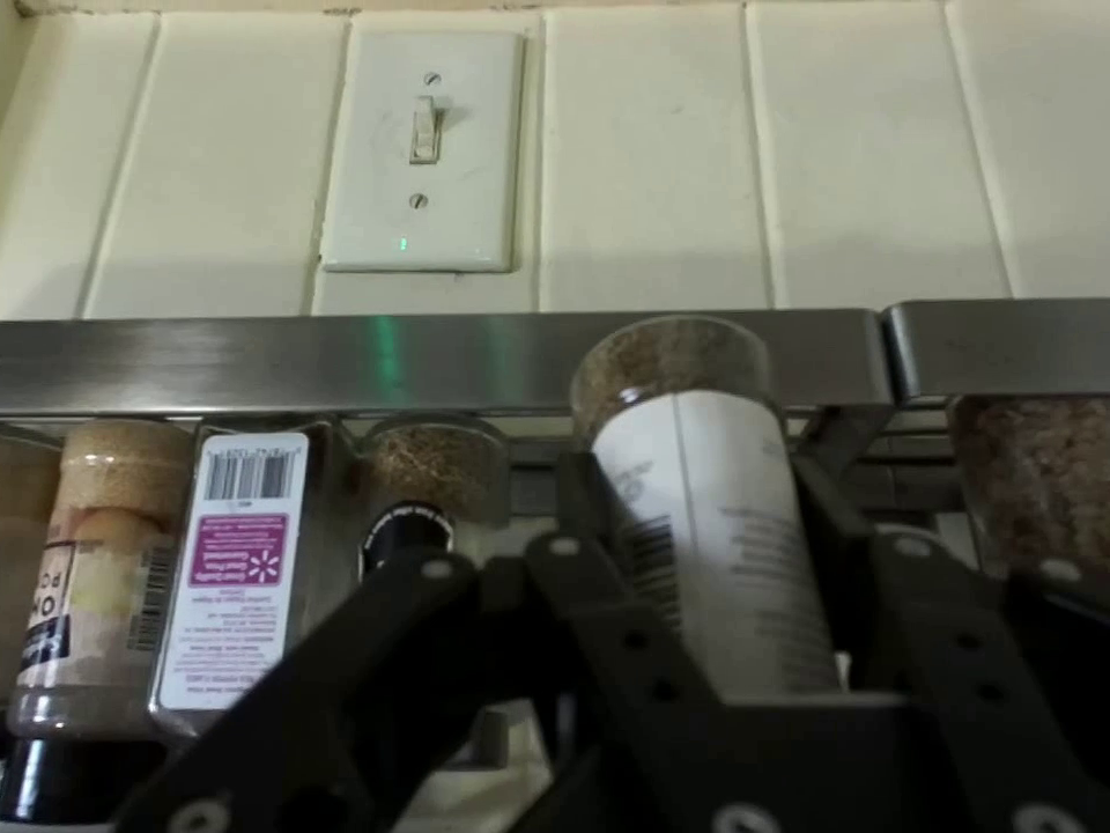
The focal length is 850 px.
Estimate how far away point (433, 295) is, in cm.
30.5
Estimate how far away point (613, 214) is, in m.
0.316
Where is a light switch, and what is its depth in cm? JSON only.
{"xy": [433, 96], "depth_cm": 33.6}
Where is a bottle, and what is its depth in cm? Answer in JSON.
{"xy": [679, 426], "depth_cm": 14.9}
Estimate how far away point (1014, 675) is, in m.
0.091
